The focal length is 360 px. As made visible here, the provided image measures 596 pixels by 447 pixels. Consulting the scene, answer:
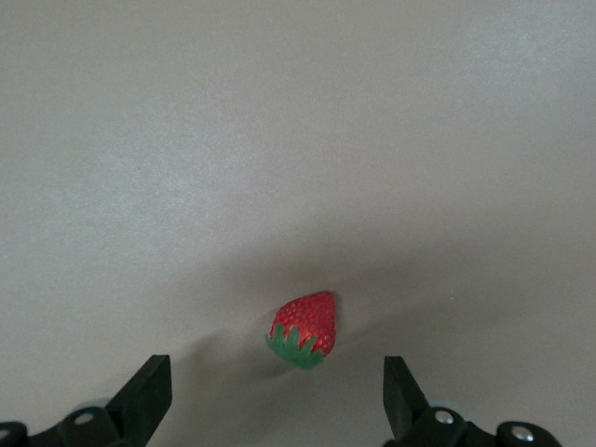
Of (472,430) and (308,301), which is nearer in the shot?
(472,430)

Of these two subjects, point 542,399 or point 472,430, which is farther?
point 542,399

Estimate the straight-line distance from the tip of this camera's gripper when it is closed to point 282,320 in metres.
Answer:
0.019

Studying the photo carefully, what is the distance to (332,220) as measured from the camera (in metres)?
0.191

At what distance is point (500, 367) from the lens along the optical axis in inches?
7.92

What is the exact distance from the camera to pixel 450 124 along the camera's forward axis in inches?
7.77

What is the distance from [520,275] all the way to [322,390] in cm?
12.8

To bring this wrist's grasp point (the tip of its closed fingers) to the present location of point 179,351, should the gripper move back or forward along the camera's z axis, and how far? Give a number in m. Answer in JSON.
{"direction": "forward", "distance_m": 0.020}

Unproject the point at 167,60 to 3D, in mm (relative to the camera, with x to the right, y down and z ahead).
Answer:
(-68, -85, 182)

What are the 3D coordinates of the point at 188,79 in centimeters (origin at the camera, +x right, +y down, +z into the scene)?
(-5.7, -7.6, 18.4)

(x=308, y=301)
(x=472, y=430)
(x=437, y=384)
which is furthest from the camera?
(x=437, y=384)

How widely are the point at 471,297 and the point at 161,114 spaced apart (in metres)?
0.192

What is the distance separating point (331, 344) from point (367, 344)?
37mm

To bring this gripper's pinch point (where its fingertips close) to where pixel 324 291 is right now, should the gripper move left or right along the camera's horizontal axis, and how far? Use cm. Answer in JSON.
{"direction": "right", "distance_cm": 2.3}

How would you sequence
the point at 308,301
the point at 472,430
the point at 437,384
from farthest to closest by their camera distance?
the point at 437,384 > the point at 308,301 > the point at 472,430

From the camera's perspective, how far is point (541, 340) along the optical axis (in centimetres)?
20.4

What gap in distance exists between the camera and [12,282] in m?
0.176

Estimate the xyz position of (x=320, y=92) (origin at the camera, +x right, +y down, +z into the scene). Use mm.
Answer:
(11, -71, 190)

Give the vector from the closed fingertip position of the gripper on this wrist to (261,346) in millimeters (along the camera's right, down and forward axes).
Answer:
(-10, 0, 24)

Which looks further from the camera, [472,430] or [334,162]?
[334,162]

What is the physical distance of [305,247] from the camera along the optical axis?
0.624ft

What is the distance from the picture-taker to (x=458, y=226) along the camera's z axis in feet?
0.651

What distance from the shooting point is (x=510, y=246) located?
0.201 m

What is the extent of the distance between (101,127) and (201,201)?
6.1cm

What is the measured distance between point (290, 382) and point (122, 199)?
128mm

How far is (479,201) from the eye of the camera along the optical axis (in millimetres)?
199

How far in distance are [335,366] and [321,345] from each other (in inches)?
1.51
